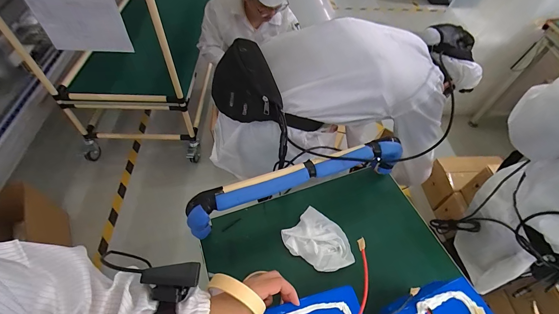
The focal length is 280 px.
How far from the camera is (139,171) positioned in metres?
1.524

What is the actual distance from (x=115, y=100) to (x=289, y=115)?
38.45 inches

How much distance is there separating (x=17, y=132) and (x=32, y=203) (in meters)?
0.340

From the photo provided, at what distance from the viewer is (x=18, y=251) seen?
0.311 meters

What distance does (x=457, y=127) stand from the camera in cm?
190.1

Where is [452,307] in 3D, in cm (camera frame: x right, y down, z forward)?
(25.3, 22.1, 40.4)

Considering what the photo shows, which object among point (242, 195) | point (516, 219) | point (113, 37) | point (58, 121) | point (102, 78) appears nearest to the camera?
point (242, 195)

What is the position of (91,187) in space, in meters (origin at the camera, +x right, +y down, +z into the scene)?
(-0.972, 0.160, 1.422)

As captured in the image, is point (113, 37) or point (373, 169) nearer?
point (373, 169)

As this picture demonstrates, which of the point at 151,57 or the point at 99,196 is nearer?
the point at 151,57

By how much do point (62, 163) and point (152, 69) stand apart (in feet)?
2.405

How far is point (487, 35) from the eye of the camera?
143.8 centimetres

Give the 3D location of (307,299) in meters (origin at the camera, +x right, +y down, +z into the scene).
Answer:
(0.040, 0.208, 0.402)

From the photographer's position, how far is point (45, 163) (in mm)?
1356

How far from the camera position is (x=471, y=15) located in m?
1.505

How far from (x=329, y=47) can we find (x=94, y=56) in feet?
3.030

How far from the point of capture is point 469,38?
0.813 meters

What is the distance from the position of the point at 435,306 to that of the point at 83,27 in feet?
4.047

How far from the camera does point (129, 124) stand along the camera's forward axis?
5.381 feet

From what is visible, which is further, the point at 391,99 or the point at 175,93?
the point at 175,93

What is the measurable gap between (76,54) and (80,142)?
550 mm

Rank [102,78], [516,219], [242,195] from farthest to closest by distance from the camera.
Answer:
1. [102,78]
2. [516,219]
3. [242,195]

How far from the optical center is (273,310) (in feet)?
1.276
